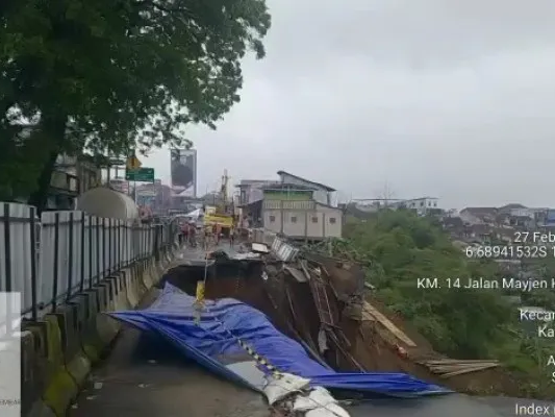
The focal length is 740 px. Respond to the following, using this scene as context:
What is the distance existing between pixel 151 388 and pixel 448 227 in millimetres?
26237

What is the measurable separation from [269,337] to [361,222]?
44661 millimetres

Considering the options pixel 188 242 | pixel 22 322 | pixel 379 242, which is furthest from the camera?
pixel 188 242

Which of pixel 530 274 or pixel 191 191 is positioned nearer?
pixel 530 274

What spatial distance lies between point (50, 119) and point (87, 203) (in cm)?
1219

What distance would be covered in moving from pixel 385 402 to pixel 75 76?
921cm

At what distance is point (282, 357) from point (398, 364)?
9.35 metres

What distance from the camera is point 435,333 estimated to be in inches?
920

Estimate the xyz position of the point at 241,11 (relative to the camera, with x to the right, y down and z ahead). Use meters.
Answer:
(-0.88, -4.76, 17.96)

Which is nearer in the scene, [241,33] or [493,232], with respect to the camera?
[493,232]

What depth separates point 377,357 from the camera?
71.9 feet

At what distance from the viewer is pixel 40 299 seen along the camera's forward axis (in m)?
8.34

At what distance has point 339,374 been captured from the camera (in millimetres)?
10109

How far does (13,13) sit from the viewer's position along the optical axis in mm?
14488

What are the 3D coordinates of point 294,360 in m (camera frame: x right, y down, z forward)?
(0.24, 2.18, 10.69)

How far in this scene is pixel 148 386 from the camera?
9588mm

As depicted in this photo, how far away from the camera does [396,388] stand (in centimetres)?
982

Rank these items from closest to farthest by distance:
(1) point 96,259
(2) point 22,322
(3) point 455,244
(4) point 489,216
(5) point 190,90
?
(2) point 22,322 → (1) point 96,259 → (5) point 190,90 → (4) point 489,216 → (3) point 455,244

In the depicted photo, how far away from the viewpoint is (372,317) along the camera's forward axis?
77.4ft

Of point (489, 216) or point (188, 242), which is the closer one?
point (489, 216)

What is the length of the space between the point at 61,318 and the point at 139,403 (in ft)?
4.42

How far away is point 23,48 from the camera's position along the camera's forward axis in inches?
543

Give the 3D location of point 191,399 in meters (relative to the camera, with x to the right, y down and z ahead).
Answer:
(-1.04, 2.29, 8.90)
